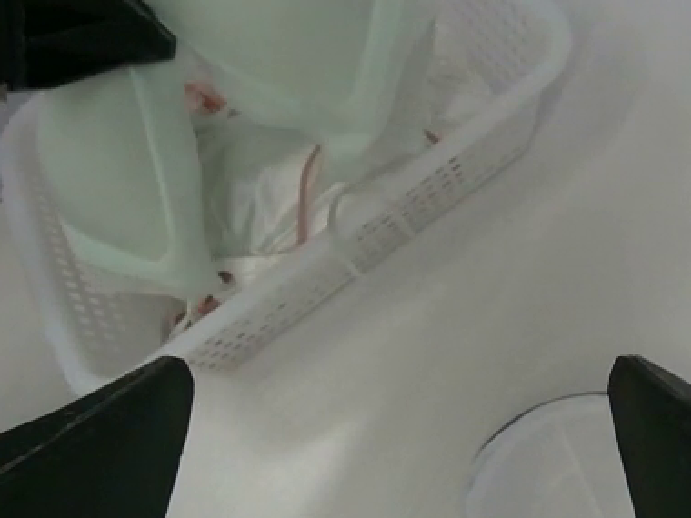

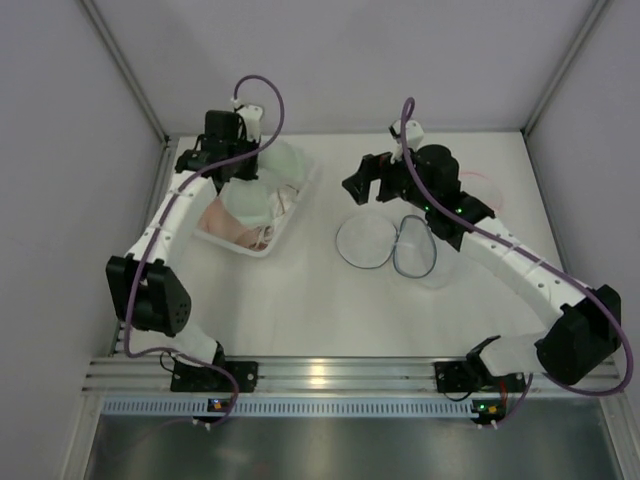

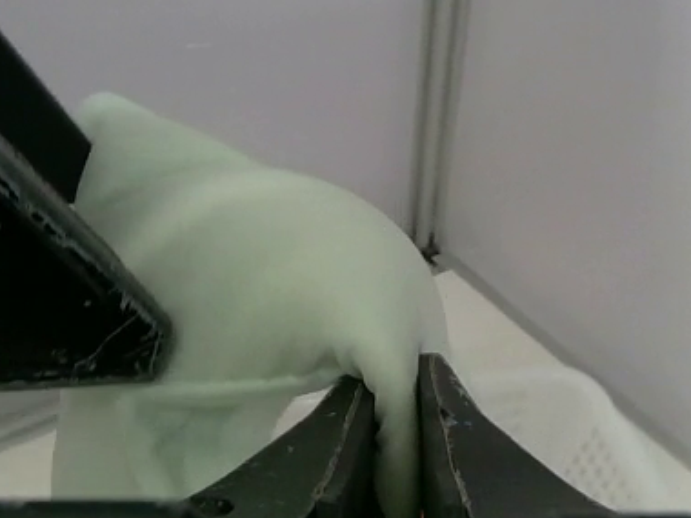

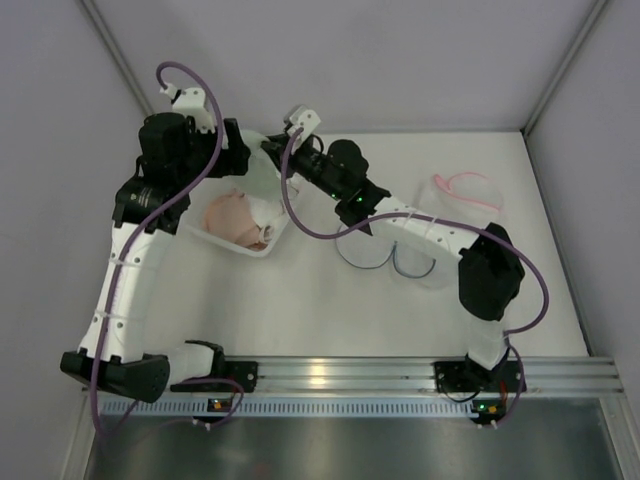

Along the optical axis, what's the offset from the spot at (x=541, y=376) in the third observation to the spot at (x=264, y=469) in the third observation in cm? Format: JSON {"answer_cm": -39.7}
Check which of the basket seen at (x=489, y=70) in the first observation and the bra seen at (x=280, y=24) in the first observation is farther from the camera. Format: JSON {"answer": "basket"}
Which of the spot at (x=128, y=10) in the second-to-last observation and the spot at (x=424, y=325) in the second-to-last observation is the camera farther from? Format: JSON {"answer": "spot at (x=128, y=10) in the second-to-last observation"}
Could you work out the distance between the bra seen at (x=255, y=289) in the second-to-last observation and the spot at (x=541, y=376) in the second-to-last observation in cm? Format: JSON {"answer_cm": 39.6}
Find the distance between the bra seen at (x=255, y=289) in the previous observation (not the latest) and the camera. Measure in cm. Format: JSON {"answer_cm": 12.9}
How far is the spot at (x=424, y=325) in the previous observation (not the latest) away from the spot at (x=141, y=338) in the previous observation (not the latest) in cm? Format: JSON {"answer_cm": 5.1}
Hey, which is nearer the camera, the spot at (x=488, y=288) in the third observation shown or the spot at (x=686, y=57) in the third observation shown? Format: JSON {"answer": "spot at (x=686, y=57) in the third observation shown"}
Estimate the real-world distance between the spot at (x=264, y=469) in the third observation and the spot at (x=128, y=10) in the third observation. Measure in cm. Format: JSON {"answer_cm": 50.0}
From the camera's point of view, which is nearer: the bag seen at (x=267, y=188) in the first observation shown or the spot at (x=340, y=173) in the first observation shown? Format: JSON {"answer": "spot at (x=340, y=173) in the first observation shown"}
